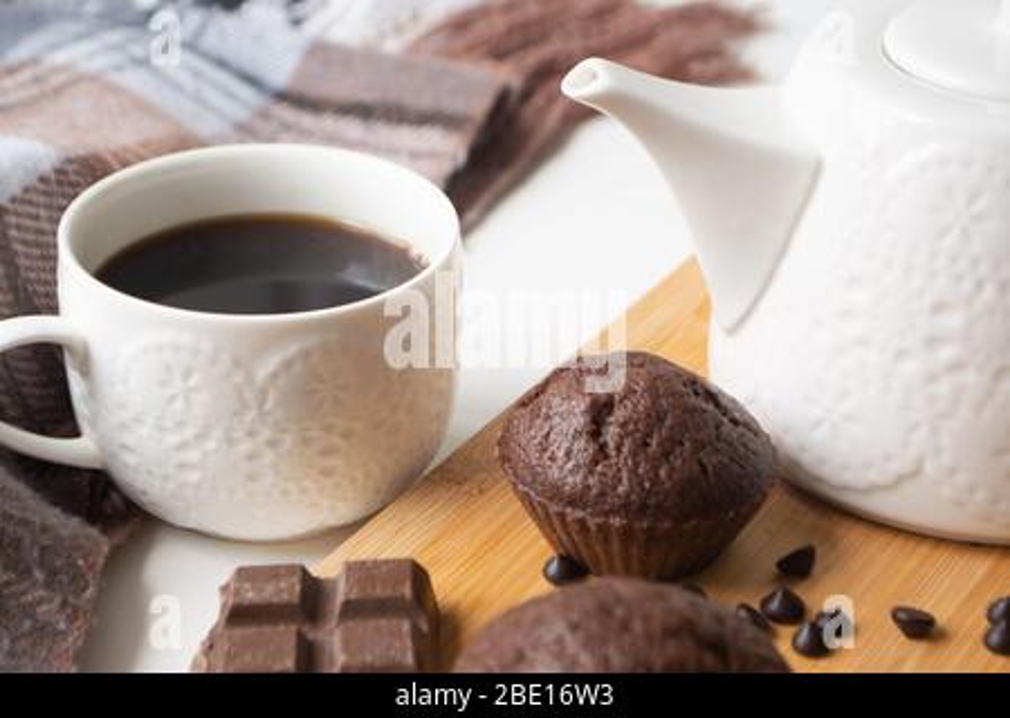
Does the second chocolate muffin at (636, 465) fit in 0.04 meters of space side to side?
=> nope
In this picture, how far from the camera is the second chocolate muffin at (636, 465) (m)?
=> 0.588 meters
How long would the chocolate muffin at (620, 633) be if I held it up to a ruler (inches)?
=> 2.3 inches
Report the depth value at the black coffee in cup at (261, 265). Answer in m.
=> 0.634 meters
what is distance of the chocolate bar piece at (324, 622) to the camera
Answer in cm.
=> 57.2 centimeters
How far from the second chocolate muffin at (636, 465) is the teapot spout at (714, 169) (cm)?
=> 7.4 centimeters
